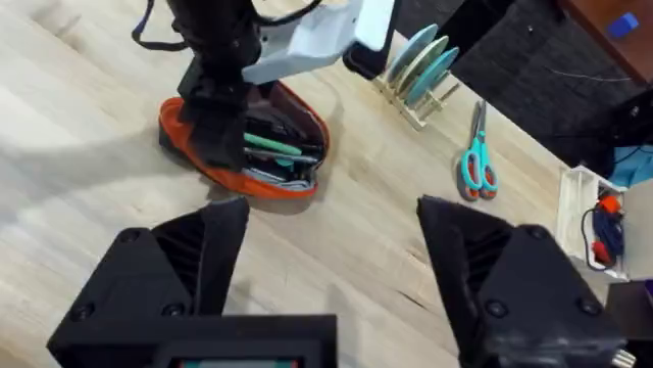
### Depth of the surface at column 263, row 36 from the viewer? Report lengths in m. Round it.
0.34 meters from the camera.

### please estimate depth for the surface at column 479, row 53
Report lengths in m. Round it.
Somewhere near 2.09 meters.

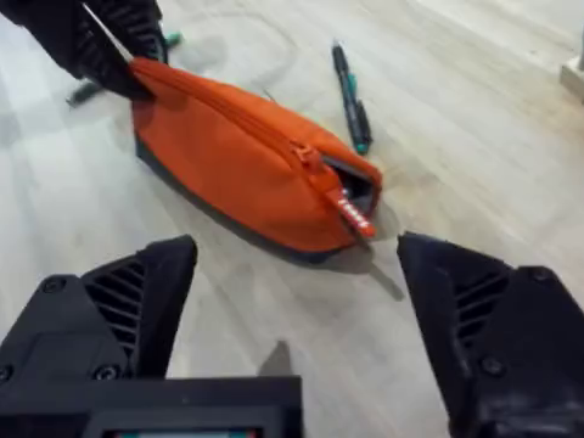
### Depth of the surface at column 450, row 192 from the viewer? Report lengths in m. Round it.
0.32 meters from the camera.

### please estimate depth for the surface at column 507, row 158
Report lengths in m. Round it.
Somewhere near 0.32 meters.

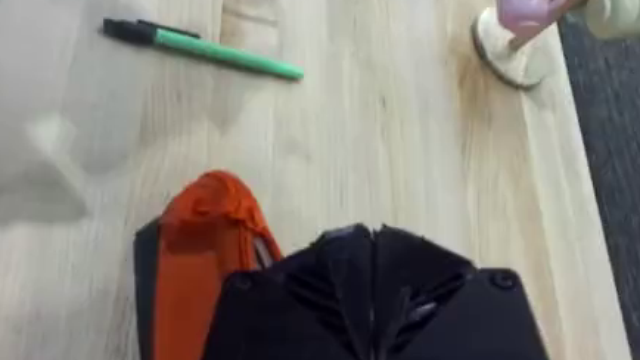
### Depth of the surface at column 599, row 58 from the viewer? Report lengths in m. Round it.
2.37 meters from the camera.

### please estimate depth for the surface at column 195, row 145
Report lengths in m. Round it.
Somewhere near 0.38 meters.

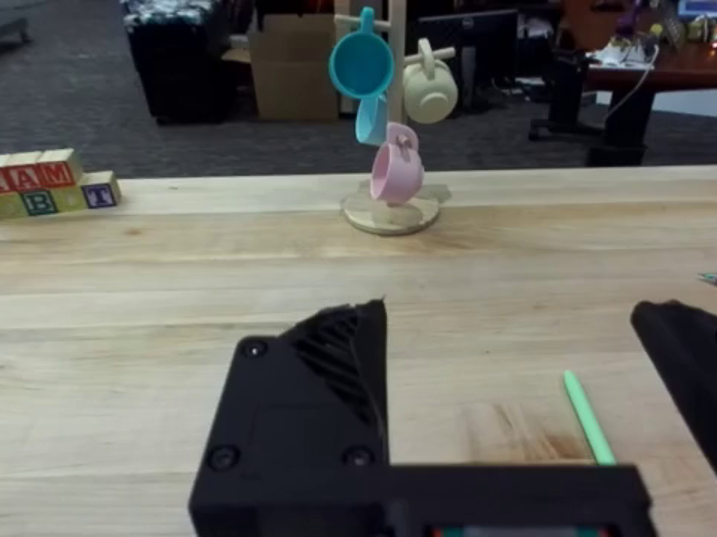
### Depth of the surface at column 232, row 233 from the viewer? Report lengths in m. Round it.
0.56 meters from the camera.

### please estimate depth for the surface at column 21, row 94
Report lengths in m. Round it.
Somewhere near 3.79 meters.

